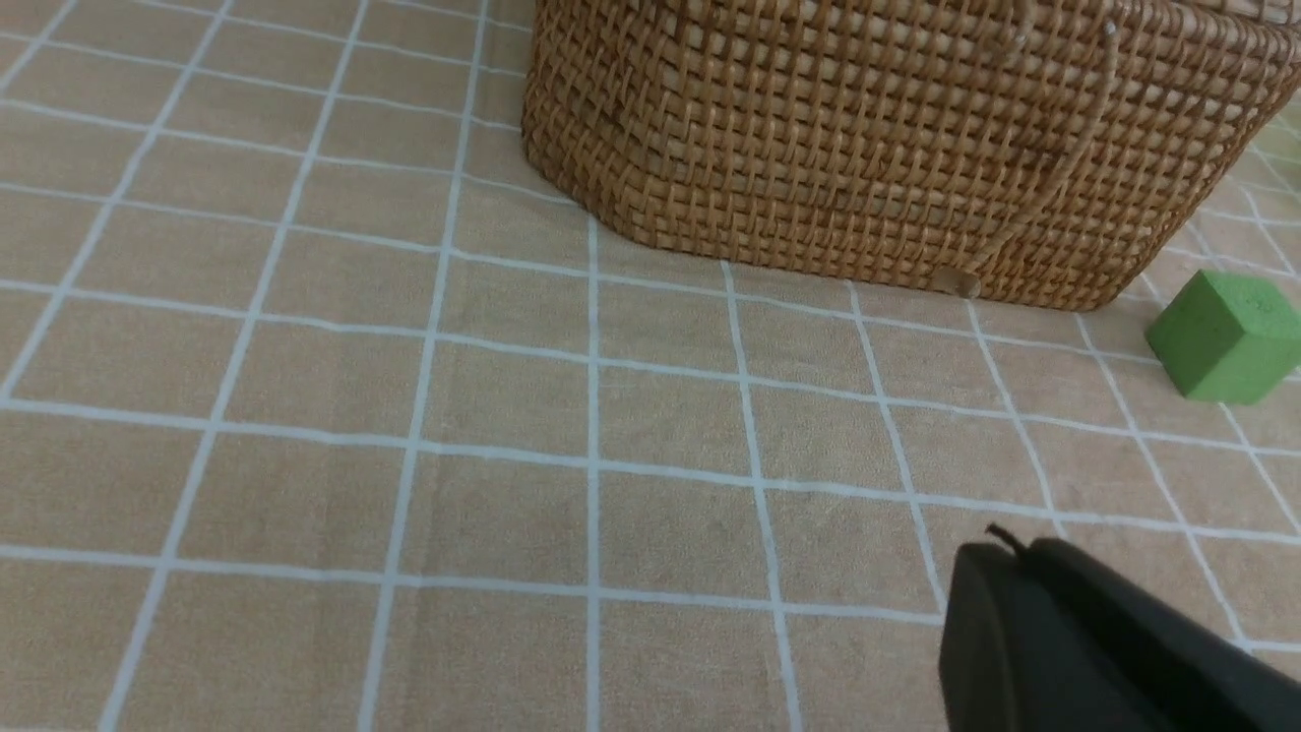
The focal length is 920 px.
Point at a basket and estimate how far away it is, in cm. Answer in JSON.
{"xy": [893, 153], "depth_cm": 29.6}
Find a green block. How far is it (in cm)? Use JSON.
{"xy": [1225, 334], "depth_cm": 32.9}
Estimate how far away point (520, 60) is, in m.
0.386
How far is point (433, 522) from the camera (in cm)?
22.6
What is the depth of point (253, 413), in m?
0.234
